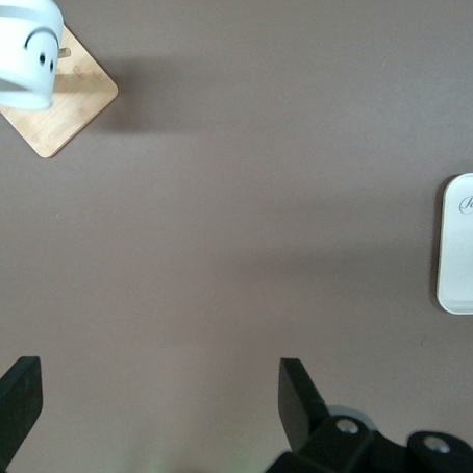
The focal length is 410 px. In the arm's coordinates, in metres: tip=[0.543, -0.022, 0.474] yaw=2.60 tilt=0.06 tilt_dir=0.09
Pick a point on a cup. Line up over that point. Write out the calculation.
Cup: pixel (2, 48)
Spot straight below the gripper: (194, 229)
Offset right in the image: about -0.145 m
Offset up in the image: about 0.189 m
Image right, in the arm's axes = (cos(yaw), sin(yaw)) = (cos(2.60), sin(2.60)) = (-0.857, 0.516)
Image up, in the arm's axes = (-sin(yaw), cos(yaw)) = (-0.516, -0.857)
Move = offset right * image right + offset up * image up = -0.145 * (-0.857, 0.516) + 0.189 * (-0.516, -0.857) = (0.027, -0.237) m
New position = tip + move = (0.543, -0.022) + (0.027, -0.237) = (0.570, -0.259) m
Length of the move = sqrt(0.027^2 + (-0.237)^2) = 0.239 m
Lined up before the move (within 0.02 m)? 0.239 >= 0.02, so no
